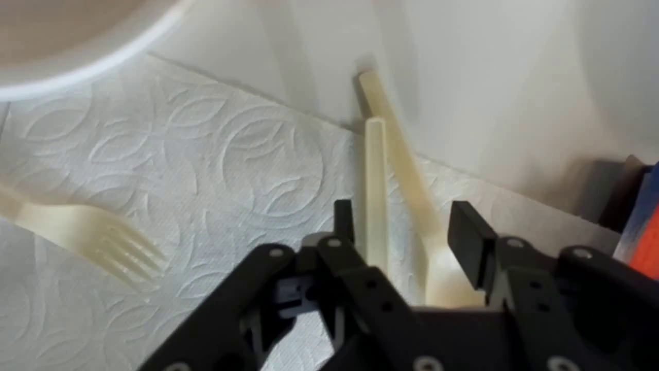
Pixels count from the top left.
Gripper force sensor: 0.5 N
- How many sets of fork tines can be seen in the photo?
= Just one.
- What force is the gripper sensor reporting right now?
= The gripper force sensor reports 0.5 N.
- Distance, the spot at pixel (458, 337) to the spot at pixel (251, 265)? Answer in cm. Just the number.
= 5.9
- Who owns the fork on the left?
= The photo can't tell me that.
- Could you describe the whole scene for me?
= A black gripper reaches in from the bottom edge over pale cream utensils, including a fork on the left, lying on and around an embossed white paper towel or napkin. Part of a round white container shows at the top left, and something with orange and blue colouring sits at the right edge. The surface behind is white with soft shadows.
